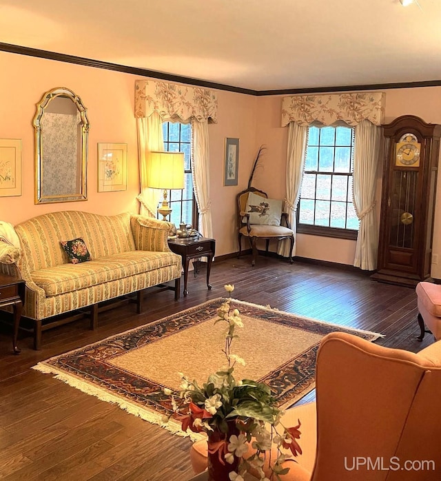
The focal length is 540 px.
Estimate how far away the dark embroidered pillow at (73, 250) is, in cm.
490.6
